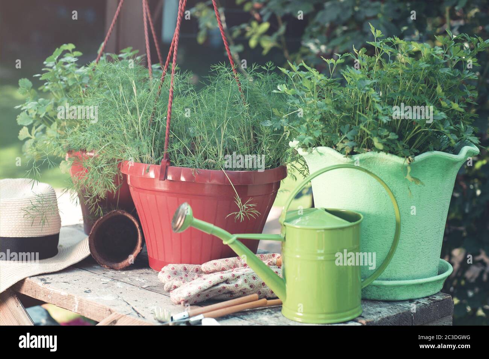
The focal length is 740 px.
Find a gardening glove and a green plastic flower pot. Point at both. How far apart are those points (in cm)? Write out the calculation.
Gardening glove: at (216, 279), depth: about 112.9 cm
Green plastic flower pot: at (380, 212), depth: about 111.2 cm
Difference across the image: about 26.9 cm
Depth difference = 112.9 - 111.2 = 1.7 cm
Straight-line distance = sqrt(difference across the image^2 + depth difference^2) = sqrt(26.9^2 + 1.7^2) = 27.0 cm
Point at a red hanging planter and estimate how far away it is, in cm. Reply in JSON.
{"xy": [203, 205], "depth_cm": 121.5}
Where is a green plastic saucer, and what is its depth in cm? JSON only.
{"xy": [407, 286], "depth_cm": 113.7}
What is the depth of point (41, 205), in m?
1.322
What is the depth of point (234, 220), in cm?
124.0
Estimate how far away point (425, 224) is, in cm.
112.5
